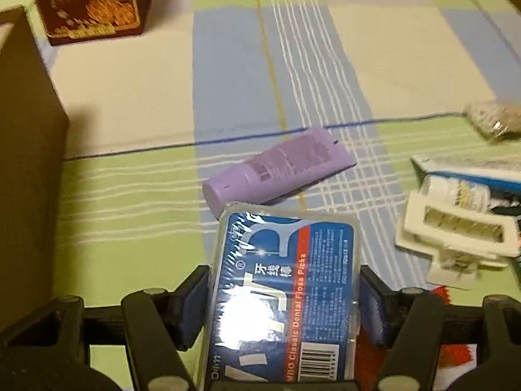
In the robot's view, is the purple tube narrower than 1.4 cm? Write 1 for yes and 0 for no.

0

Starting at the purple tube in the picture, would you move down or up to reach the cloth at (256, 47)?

up

